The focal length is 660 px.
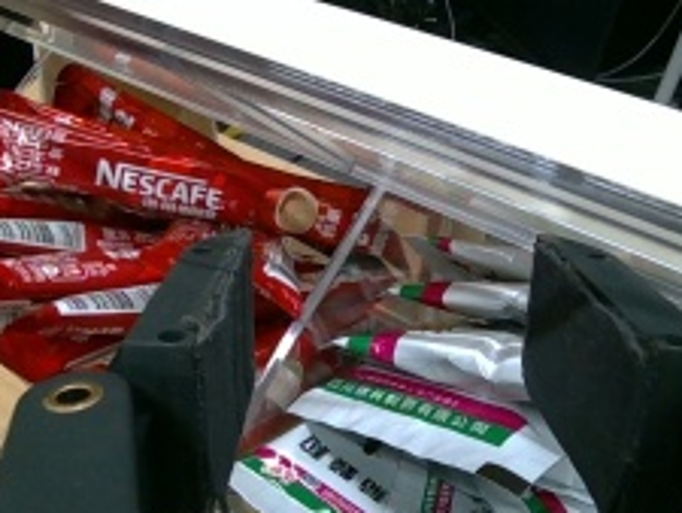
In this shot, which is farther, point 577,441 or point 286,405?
point 286,405

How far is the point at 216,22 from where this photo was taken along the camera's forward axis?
0.21 m

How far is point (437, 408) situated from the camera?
15.7cm

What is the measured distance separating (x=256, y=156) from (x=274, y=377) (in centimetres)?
9.4

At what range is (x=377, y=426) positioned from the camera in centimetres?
15.8

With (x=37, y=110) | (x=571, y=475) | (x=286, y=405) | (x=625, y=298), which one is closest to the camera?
(x=625, y=298)

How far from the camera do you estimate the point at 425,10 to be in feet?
6.04

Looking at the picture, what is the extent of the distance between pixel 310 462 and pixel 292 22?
0.14 m

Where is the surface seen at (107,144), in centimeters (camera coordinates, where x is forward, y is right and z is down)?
(20.2, -7.2, -3.4)

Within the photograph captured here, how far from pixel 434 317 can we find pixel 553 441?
0.05 meters

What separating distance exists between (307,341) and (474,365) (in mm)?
44

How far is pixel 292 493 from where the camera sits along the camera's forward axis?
154 millimetres

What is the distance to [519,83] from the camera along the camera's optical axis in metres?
0.19

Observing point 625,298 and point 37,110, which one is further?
point 37,110

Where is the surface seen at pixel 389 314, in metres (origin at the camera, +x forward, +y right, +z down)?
(0.186, 0.014, 0.016)

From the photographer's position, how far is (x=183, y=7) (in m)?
0.22

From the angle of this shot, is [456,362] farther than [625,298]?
Yes

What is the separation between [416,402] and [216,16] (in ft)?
0.46

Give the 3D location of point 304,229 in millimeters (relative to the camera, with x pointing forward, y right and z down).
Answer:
(210, -12, -9)

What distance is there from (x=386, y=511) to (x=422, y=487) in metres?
0.01

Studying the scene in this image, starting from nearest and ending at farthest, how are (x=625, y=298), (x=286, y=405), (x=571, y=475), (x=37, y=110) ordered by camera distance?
(x=625, y=298)
(x=571, y=475)
(x=286, y=405)
(x=37, y=110)

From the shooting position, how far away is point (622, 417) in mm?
78

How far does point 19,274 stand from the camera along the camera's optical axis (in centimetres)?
17.7
